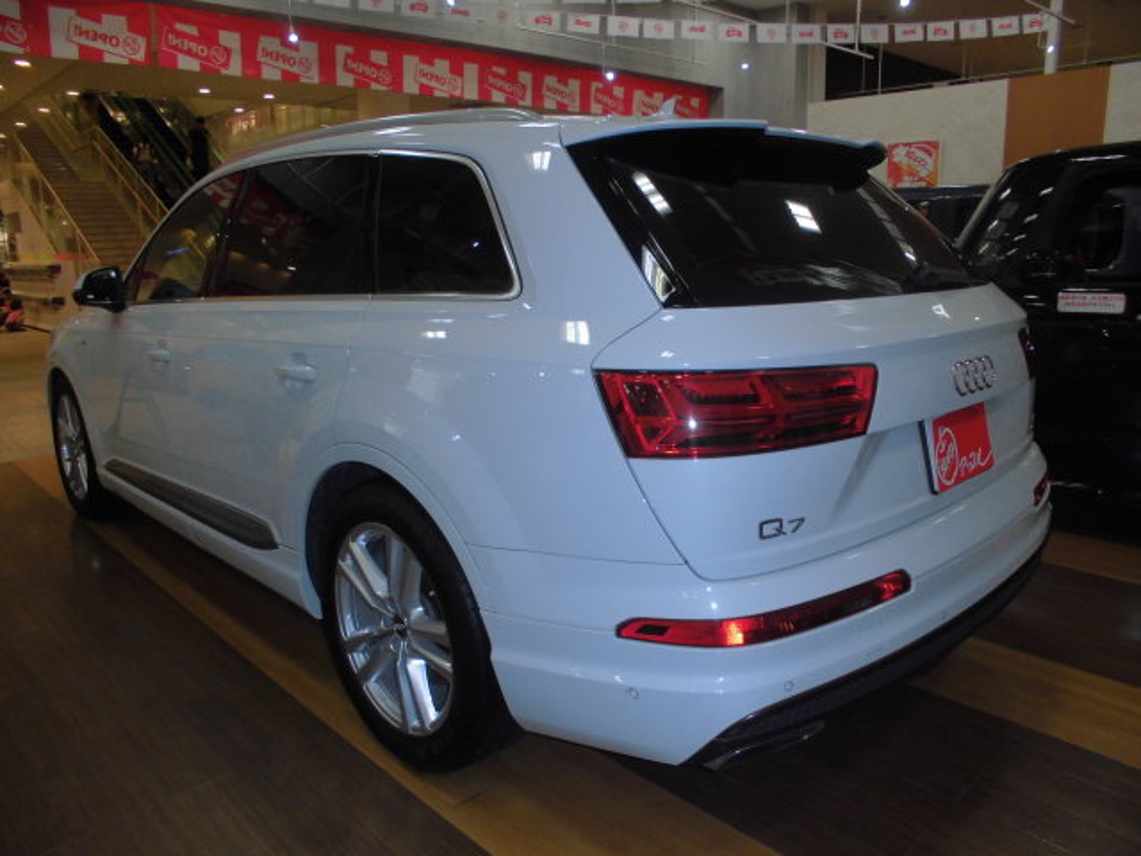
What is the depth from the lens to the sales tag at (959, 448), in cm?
200.5
